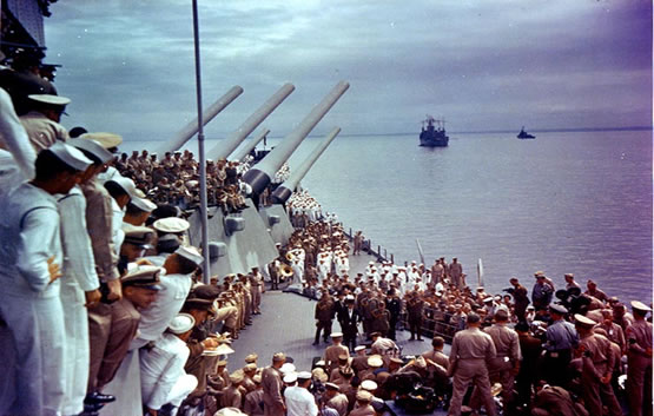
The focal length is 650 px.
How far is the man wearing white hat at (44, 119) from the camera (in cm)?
329.2
